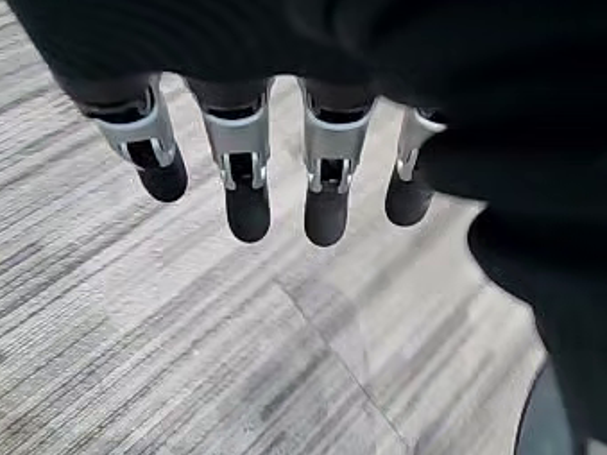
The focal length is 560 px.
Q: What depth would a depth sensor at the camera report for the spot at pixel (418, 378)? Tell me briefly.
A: The z-distance from the camera to the spot at pixel (418, 378) is 68.3 centimeters.
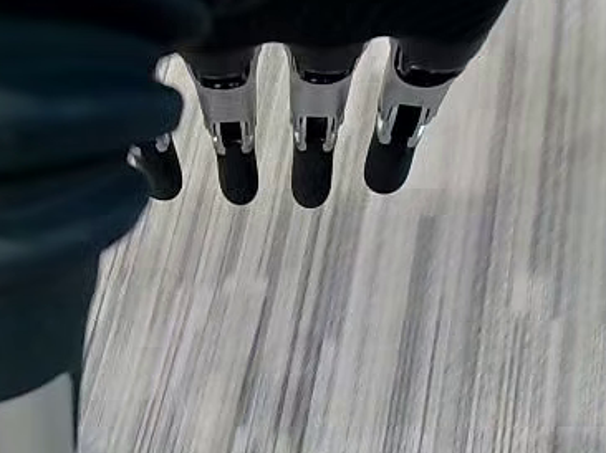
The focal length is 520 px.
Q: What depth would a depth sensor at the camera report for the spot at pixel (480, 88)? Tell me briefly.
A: The z-distance from the camera to the spot at pixel (480, 88) is 66.6 centimeters.
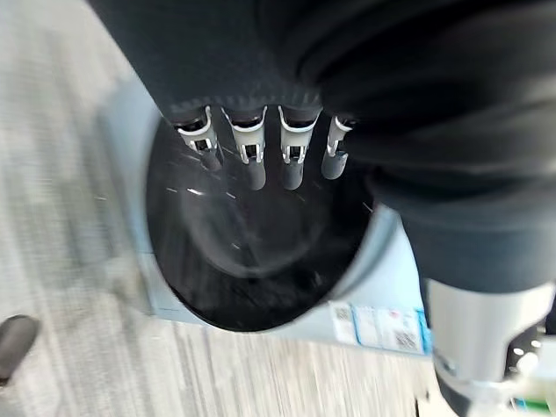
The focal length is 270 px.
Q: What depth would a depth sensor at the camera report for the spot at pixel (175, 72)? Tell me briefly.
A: The z-distance from the camera to the spot at pixel (175, 72) is 7.9 centimeters.
